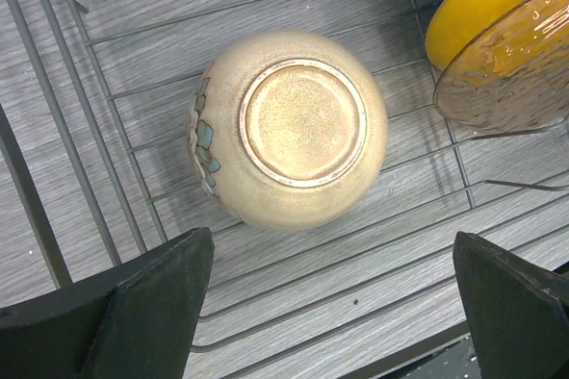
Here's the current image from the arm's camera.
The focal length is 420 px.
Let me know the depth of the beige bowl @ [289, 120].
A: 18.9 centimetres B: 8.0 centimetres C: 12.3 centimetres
A
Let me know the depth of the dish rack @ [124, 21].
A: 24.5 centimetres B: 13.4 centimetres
A
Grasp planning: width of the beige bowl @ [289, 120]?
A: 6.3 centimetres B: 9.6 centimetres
B
